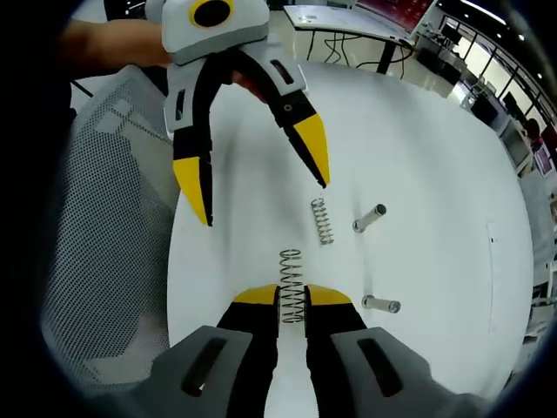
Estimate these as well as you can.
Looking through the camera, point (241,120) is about 270 millimeters away.
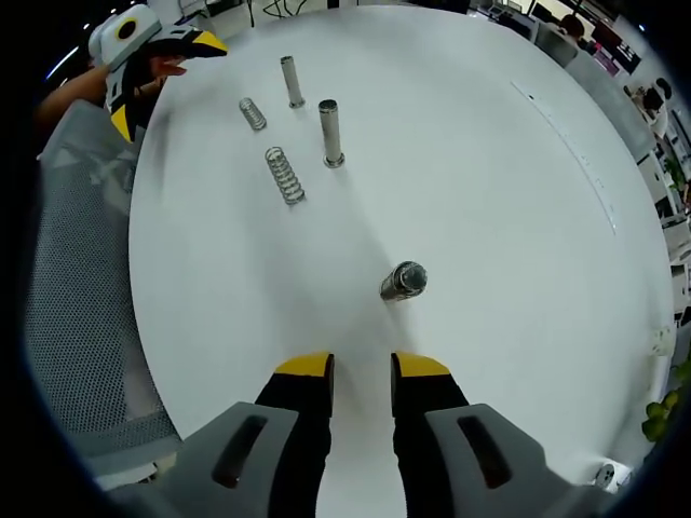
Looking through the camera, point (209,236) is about 153 millimeters away.
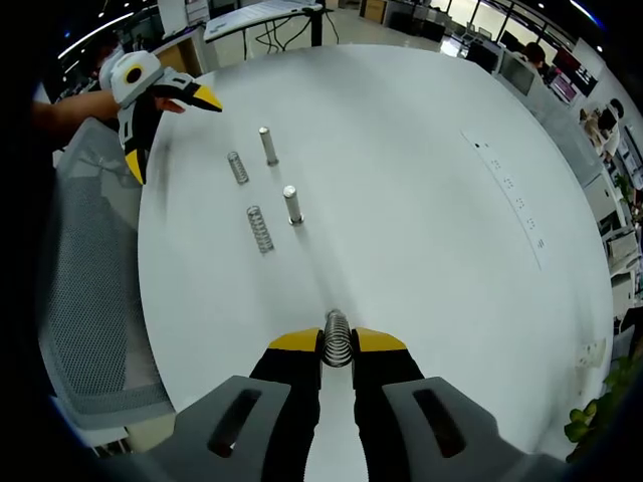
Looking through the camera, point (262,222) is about 223 millimeters away.
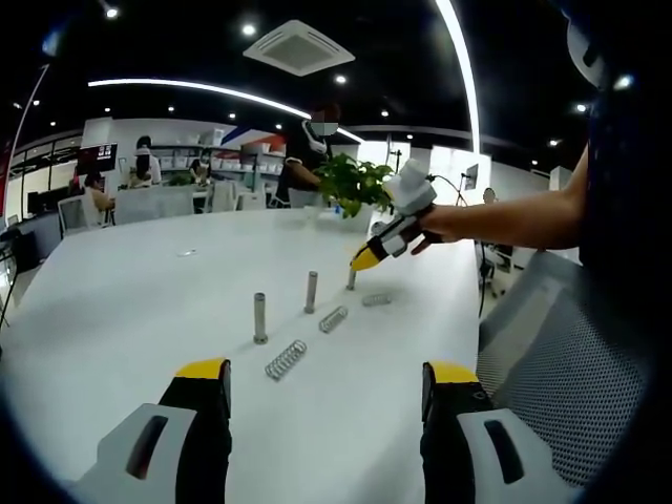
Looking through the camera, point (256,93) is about 3288 millimeters away.
